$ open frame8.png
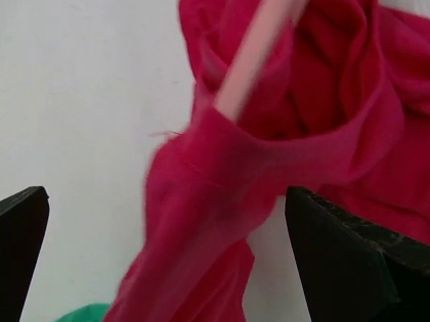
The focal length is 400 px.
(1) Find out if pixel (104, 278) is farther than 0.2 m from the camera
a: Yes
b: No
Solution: a
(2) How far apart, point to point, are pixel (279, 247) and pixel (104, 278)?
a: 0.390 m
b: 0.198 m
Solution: b
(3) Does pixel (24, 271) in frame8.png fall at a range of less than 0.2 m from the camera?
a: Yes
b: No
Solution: a
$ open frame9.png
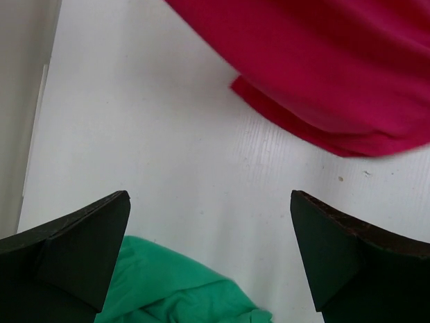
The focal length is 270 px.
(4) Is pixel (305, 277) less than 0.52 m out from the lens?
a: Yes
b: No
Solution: a
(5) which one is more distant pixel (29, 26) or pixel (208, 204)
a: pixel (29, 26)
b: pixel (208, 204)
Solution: a
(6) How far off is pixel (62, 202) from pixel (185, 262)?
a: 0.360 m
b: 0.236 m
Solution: b
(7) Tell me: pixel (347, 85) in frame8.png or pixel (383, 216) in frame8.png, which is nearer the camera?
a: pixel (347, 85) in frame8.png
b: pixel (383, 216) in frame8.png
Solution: a
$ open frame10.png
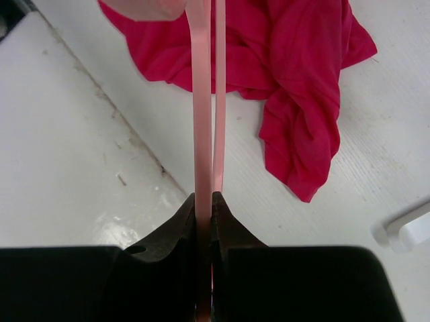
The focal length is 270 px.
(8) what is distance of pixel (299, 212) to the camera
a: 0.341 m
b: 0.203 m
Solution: a
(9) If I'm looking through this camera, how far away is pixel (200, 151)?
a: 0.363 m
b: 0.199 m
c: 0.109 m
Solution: c
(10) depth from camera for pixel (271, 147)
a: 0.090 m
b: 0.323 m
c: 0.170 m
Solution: b
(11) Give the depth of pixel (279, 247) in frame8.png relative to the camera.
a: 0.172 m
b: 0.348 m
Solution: b
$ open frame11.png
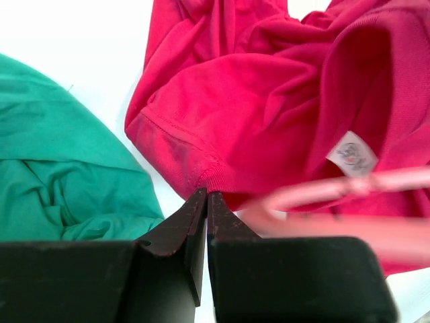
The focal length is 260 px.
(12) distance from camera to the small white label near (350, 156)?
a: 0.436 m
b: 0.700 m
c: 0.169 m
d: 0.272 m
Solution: c
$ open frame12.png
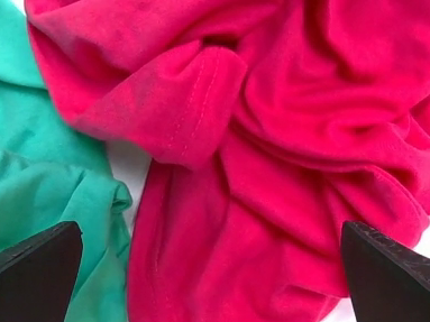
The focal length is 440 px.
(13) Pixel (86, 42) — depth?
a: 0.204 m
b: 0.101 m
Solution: a
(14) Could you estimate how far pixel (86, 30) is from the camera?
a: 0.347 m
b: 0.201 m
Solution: b
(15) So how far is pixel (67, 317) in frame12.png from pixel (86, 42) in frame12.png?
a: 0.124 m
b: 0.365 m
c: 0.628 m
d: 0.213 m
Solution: a
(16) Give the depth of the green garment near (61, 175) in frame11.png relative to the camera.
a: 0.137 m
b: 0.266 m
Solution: b
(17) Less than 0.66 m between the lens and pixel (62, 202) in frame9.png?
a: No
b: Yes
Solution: b
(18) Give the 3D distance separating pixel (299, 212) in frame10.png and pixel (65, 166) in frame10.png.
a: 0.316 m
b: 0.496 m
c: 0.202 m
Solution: a
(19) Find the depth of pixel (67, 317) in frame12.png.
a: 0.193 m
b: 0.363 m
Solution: a
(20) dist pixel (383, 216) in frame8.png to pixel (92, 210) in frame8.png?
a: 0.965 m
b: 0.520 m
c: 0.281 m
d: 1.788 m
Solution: c
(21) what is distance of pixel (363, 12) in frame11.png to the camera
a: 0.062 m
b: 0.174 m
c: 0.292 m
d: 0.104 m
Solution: b
